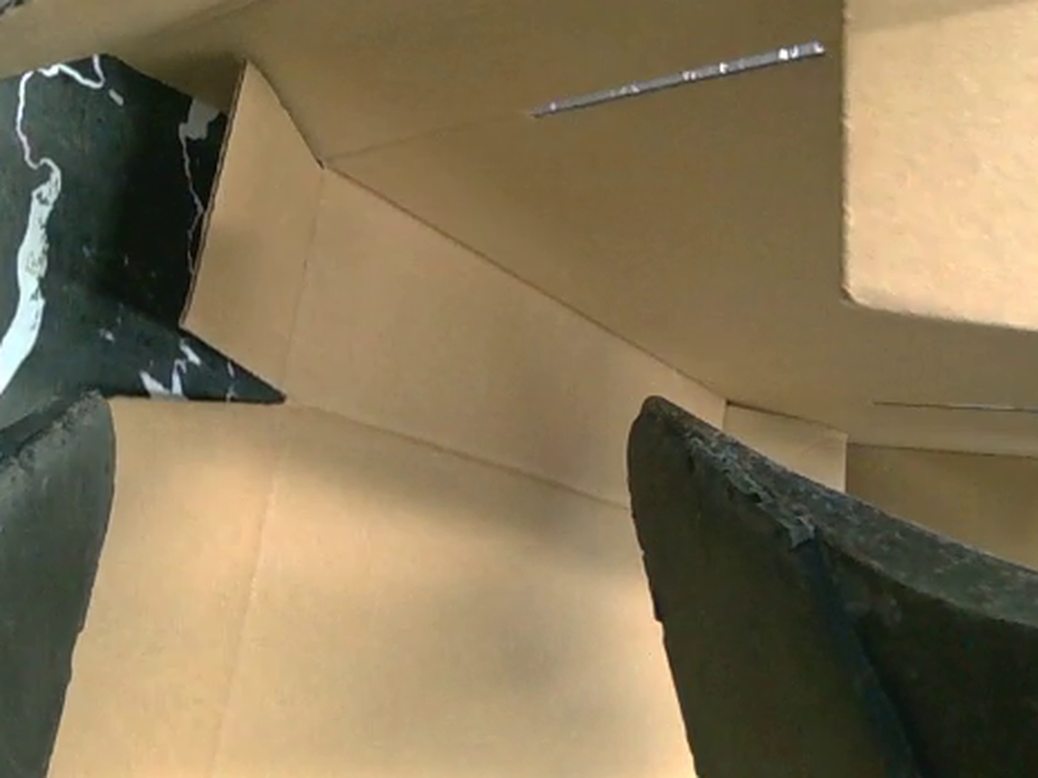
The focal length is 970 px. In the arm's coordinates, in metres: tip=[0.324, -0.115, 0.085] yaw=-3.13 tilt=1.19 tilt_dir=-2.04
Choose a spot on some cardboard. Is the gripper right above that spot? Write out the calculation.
Cardboard: at (949, 244)
Spot straight below the gripper: (113, 412)
Gap right in the picture ≈ 0.016 m
Gap up in the picture ≈ 0.022 m
Picture right, in the arm's axes = (cos(yaw), sin(yaw)) = (cos(-3.13), sin(-3.13)) = (-1.000, -0.012)
Picture up, in the arm's axes = (-sin(yaw), cos(yaw)) = (0.012, -1.000)
Move = gap right × picture right + gap up × picture up = 0.016 × (-1.000, -0.012) + 0.022 × (0.012, -1.000) = (-0.016, -0.022) m
New position = tip + move = (0.324, -0.115) + (-0.016, -0.022) = (0.308, -0.137) m
Length of the move = √((-0.016)² + (-0.022)²) = 0.027 m
Lined up (within 0.02 m)? 0.027 ≥ 0.02, so no
